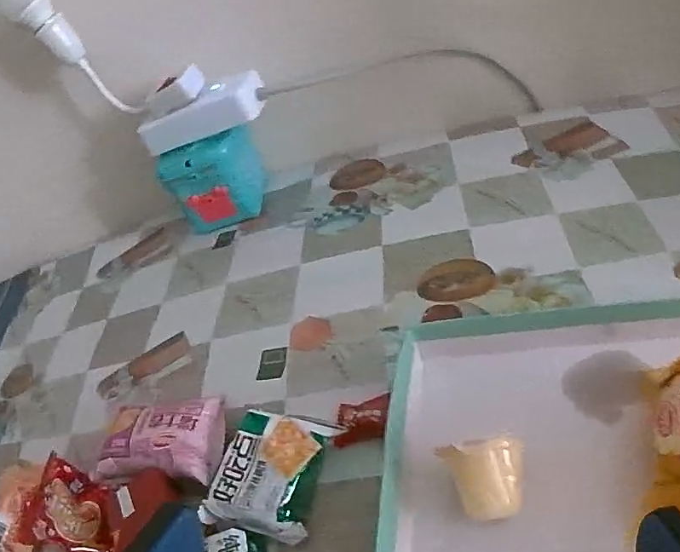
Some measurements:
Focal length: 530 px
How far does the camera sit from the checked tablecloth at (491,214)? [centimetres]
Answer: Around 38.6 cm.
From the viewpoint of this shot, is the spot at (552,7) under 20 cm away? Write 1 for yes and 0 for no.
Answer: 0
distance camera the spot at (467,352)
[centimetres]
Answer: Around 29.5 cm.
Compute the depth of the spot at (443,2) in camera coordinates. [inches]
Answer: Around 16.3 in.
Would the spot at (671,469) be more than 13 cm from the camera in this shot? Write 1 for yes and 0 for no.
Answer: 1
